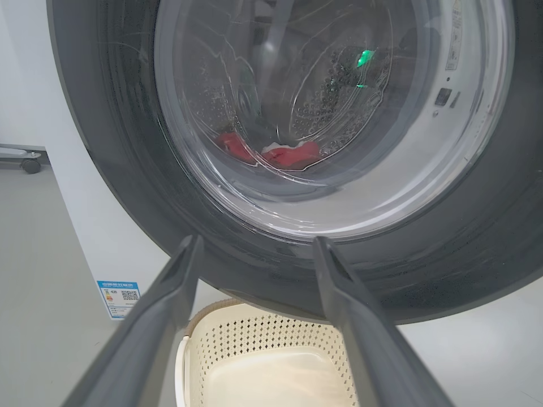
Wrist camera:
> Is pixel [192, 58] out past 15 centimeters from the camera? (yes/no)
yes
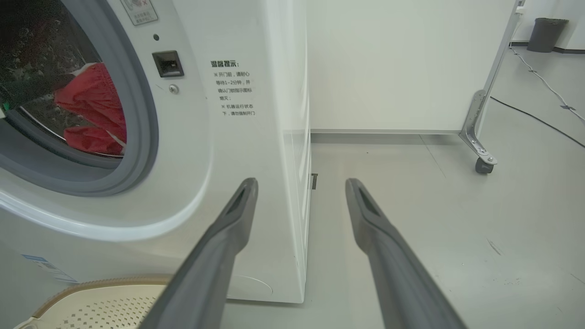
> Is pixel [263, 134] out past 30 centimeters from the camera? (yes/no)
no
